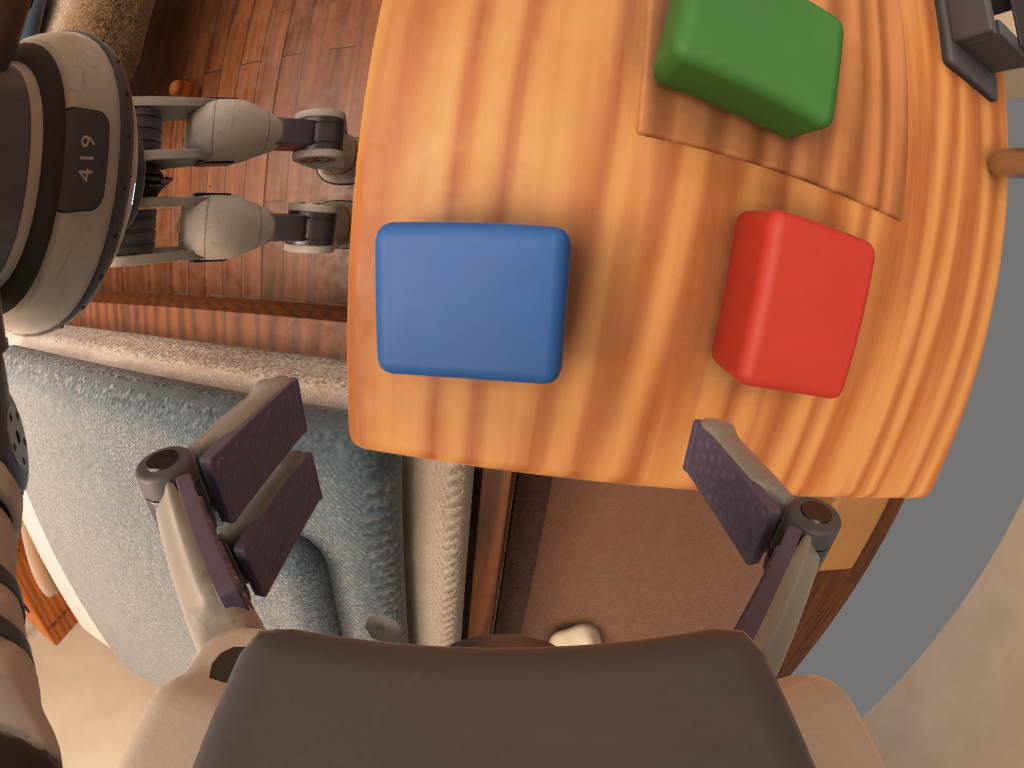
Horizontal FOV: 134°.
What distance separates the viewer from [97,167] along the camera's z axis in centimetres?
22.8

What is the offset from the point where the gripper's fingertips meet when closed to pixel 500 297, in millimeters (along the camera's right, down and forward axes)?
(-2, -65, 99)

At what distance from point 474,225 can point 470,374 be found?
83mm

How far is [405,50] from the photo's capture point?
9.20 inches

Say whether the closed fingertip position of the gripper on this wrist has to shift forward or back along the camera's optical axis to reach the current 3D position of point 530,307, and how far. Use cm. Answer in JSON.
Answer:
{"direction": "forward", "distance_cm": 10.0}

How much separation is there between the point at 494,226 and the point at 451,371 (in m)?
0.084

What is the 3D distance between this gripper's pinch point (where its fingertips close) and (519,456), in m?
0.202

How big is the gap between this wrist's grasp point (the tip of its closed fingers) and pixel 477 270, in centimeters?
12.4

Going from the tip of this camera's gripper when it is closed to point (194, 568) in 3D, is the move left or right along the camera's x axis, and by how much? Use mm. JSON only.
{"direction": "left", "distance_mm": 44}

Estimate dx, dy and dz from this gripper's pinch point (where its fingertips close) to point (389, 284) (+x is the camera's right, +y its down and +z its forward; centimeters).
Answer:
(-6.4, -7.3, 10.0)

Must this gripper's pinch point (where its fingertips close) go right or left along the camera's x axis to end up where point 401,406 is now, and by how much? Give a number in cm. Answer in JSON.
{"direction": "left", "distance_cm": 7.9}

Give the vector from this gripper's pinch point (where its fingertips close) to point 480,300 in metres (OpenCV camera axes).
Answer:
(-0.013, -0.063, 0.100)

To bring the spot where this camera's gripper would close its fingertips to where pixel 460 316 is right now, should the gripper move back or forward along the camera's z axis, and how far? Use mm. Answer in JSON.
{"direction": "forward", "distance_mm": 104}

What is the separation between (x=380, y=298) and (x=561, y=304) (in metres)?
0.101

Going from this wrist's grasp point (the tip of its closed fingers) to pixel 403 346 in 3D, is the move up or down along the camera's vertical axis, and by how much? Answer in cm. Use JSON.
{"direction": "up", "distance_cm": 4.0}

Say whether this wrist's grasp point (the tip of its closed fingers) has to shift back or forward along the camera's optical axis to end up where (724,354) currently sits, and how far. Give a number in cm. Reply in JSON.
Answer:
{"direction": "forward", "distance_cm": 12.9}

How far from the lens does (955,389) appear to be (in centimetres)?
28.1

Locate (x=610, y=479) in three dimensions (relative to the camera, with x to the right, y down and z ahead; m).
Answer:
(0.077, 0.075, 0.334)

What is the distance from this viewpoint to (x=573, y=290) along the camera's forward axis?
28.5cm

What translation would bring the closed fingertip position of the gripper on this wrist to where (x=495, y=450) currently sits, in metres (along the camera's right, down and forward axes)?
(-0.009, 0.032, 0.198)
